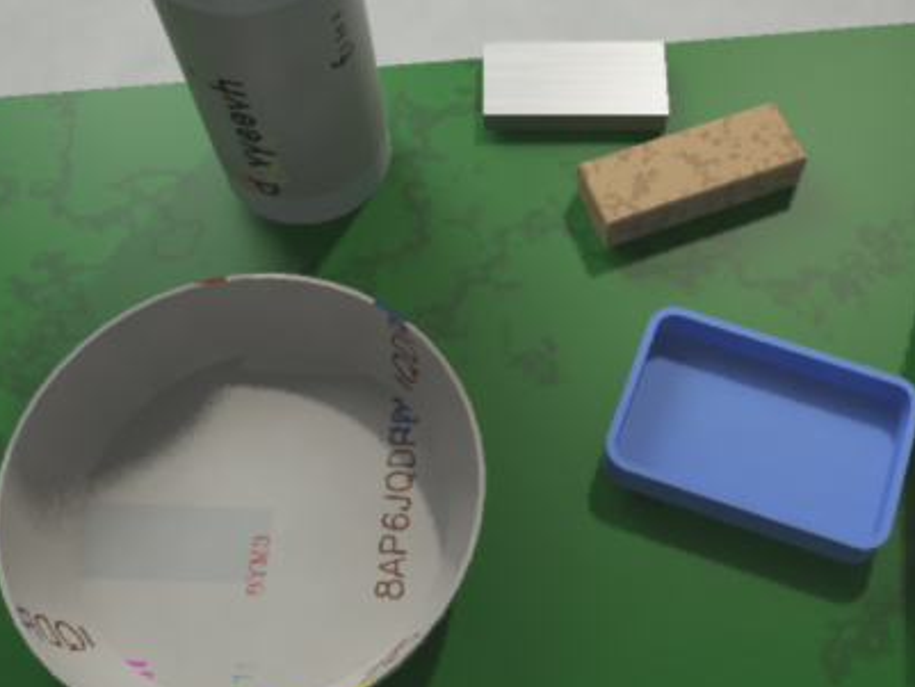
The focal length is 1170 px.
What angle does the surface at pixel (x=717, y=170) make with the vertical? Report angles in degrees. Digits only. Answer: 90
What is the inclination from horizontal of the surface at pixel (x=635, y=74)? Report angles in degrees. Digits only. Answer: 0
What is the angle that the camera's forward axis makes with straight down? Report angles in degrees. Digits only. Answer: 27
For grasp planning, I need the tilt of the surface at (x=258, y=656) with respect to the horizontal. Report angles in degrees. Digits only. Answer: 0
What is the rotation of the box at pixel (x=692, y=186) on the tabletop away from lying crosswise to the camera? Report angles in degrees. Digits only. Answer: 20
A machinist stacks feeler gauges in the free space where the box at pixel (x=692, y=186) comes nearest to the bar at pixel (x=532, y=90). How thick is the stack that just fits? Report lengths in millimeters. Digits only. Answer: 12
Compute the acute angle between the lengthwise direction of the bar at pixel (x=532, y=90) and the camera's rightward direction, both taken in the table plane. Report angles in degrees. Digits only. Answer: 1
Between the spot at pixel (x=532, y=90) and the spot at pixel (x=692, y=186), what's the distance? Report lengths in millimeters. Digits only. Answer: 70
